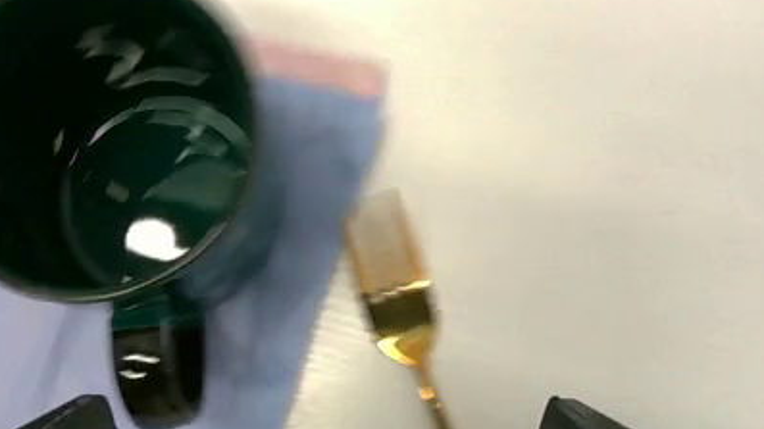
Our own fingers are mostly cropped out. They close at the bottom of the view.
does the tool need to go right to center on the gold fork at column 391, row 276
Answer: yes
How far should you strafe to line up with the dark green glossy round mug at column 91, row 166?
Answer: 8.1 centimetres to the left
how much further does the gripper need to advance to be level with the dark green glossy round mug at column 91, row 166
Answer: 12.6 centimetres
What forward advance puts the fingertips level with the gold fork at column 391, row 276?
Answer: 9.8 centimetres
